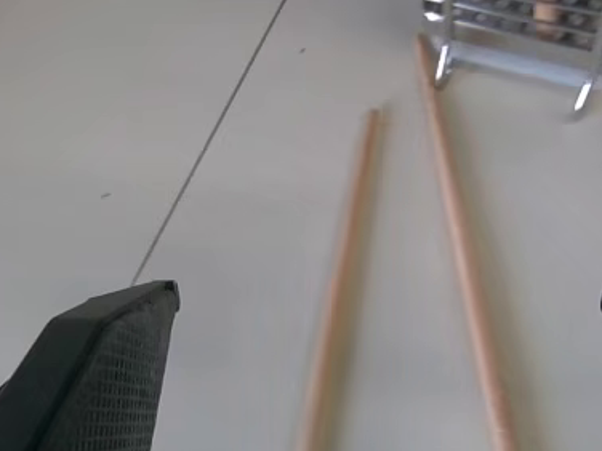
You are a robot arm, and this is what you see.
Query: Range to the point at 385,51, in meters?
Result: 0.27 m
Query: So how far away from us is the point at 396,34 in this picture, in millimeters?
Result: 272 mm
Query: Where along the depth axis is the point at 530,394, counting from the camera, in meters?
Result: 0.20 m
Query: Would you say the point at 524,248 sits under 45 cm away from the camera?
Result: yes
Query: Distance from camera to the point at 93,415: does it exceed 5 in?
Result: no
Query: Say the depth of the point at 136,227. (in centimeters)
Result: 27 cm
